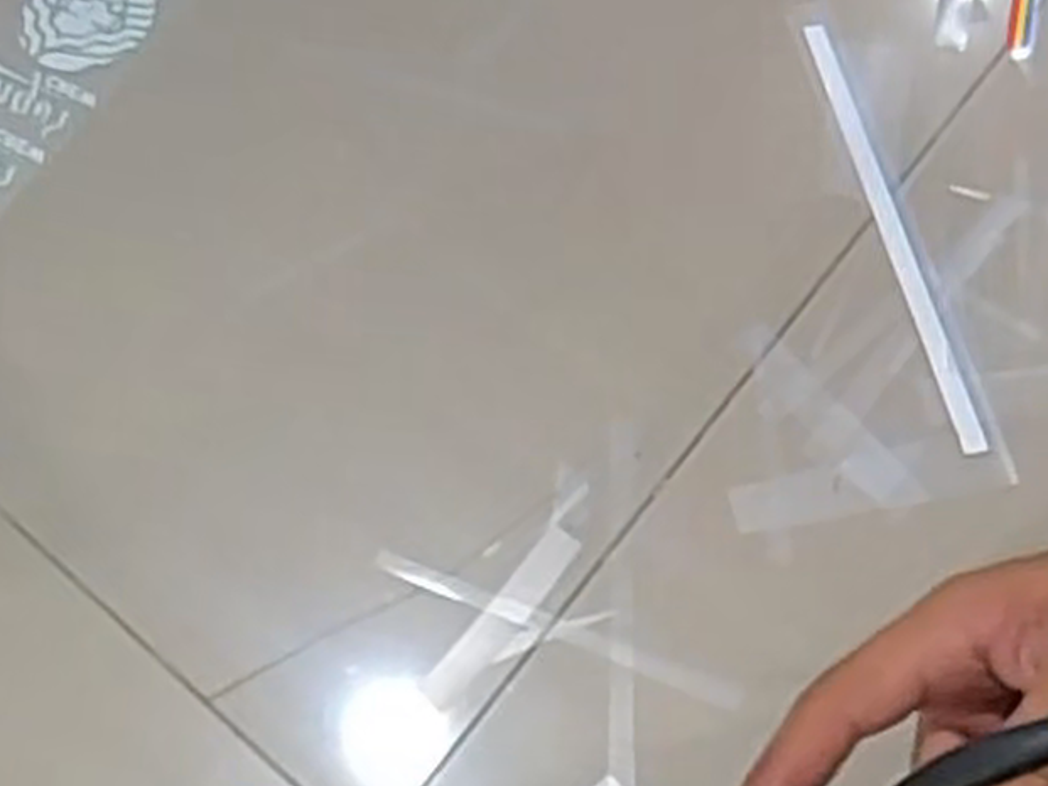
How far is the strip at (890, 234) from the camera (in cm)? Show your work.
Edges: (814, 21), (982, 455)
Physical size ≈ 20.0 cm
Size in pixels = √((982 − 814)² + (455 − 21)²) = 465 px
Focal length ≈ 1350 px
Distance from the camera = focal length × physical size / size in pixels = 1350 × 20.0 / 465 = 58.1 cm
